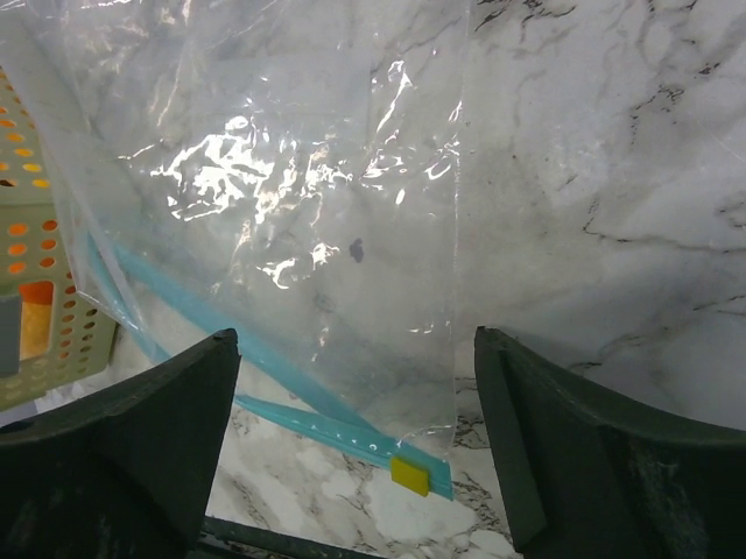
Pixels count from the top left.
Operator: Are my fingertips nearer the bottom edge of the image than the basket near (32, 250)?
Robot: Yes.
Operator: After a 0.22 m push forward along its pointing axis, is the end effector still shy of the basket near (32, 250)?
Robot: no
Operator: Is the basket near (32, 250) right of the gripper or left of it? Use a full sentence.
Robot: Aligning the TCP with the basket near (32, 250) requires a shift to the left.
